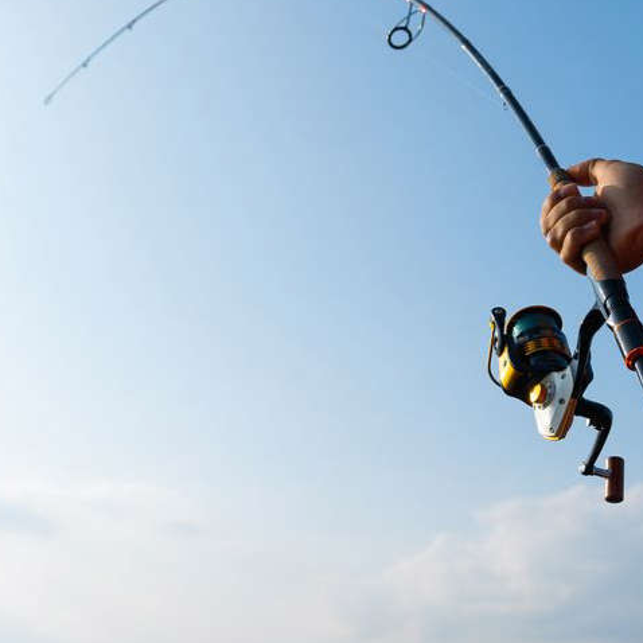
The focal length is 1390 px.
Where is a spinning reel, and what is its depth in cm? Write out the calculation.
Position in the image: (554, 381)
Edges: (497, 307), (623, 499)
Size in pixels = √((623 - 497)² + (499 - 307)²) = 230 px
Actual size ≈ 15.5 cm
Distance from the camera = focal length · actual size / size in pixels = 1390 · 15.5 / 230 = 93.7 cm
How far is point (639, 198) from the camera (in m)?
0.703
